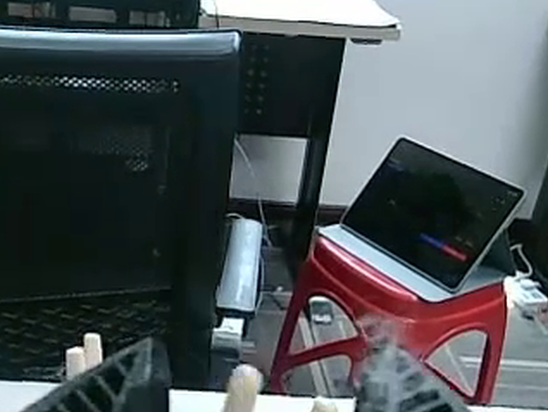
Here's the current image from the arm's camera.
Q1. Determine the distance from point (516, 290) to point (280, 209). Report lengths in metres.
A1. approximately 0.642m

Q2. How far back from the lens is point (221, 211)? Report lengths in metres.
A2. approximately 0.625m

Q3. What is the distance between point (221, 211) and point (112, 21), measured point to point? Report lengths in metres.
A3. approximately 0.670m

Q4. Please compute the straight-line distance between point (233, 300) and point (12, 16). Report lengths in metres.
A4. approximately 0.684m

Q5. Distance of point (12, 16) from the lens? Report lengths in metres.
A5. approximately 1.194m

